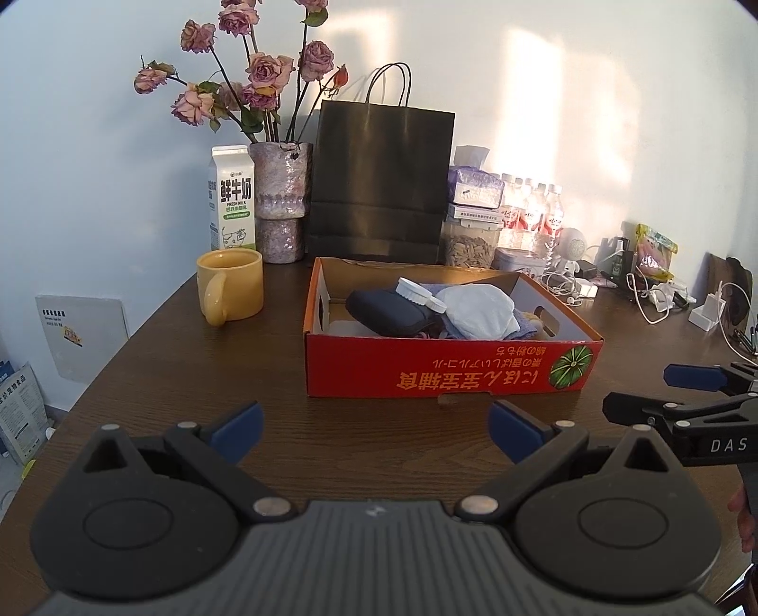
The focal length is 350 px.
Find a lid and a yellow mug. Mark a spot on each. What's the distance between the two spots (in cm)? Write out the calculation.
Lid: pixel (406, 289), depth ≈ 39.7 cm
Yellow mug: pixel (230, 276), depth ≈ 42.5 cm
Difference in the image plane ≈ 22.2 cm
Depth difference = 42.5 - 39.7 = 2.8 cm
Total distance = √(difference in the image plane² + depth difference²) = √(22.2² + 2.8²) = 22.4 cm
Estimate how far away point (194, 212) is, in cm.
72.8
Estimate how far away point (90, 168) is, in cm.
64.2
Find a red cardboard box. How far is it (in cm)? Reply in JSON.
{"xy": [343, 366], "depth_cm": 31.9}
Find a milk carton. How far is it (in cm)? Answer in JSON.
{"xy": [230, 180], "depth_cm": 54.8}
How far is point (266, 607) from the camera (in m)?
0.034
